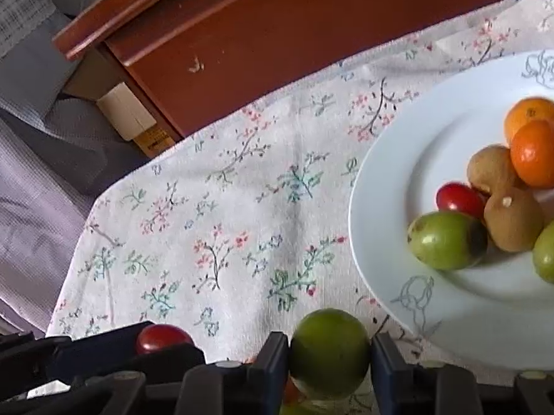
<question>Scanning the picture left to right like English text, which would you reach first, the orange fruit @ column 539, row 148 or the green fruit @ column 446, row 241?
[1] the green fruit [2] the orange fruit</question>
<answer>1</answer>
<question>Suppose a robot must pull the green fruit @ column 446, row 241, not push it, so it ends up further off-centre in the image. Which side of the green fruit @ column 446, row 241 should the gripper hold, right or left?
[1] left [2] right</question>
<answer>2</answer>
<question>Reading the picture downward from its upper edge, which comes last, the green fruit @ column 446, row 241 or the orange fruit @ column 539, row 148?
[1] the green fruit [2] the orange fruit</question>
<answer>1</answer>
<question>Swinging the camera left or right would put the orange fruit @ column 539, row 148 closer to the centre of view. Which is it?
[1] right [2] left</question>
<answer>1</answer>
